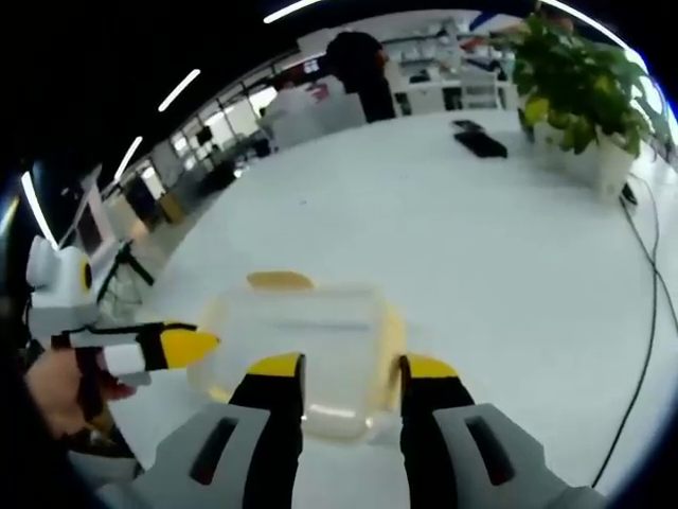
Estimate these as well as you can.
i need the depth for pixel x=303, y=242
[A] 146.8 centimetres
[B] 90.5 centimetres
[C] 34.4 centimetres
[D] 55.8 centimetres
C
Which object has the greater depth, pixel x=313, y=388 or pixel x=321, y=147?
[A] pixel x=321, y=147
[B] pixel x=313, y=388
A
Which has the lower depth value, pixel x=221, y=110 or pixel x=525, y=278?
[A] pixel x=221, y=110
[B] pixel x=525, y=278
B
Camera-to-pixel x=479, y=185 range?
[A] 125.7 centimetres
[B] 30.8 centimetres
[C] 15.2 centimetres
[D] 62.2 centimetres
B
